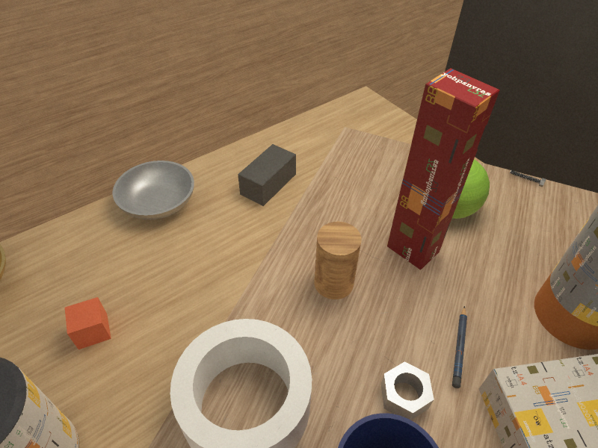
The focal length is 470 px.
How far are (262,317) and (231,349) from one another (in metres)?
0.062

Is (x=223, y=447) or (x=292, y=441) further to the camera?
(x=292, y=441)

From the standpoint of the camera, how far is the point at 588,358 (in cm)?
39.2

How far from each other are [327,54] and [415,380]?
2.082m

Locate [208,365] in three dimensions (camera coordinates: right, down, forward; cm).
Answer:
(-7.7, 12.0, 39.6)

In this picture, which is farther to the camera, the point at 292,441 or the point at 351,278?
the point at 351,278

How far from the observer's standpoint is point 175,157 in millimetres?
1733

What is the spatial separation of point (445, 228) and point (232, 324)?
23.6 cm

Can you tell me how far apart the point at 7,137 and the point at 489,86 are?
1927 millimetres

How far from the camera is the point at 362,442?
0.328m

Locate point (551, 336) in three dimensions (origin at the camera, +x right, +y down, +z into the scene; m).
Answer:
(0.243, 0.108, 0.452)

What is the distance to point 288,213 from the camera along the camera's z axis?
558 millimetres

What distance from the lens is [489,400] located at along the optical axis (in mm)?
397

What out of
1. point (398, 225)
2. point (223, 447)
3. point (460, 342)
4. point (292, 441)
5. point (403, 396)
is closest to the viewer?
point (223, 447)

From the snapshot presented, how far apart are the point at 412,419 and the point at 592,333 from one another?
183 millimetres

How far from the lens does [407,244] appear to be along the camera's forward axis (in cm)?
49.6

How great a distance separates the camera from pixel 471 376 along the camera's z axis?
42.3 cm

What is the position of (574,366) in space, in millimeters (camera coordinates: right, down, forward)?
(227, 118, 387)

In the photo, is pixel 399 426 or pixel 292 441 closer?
pixel 399 426

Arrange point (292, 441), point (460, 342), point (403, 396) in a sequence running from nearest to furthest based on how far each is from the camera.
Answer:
1. point (292, 441)
2. point (403, 396)
3. point (460, 342)

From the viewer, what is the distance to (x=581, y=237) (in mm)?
398

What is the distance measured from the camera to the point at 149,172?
0.580 meters

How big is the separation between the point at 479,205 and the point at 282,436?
1.077 ft
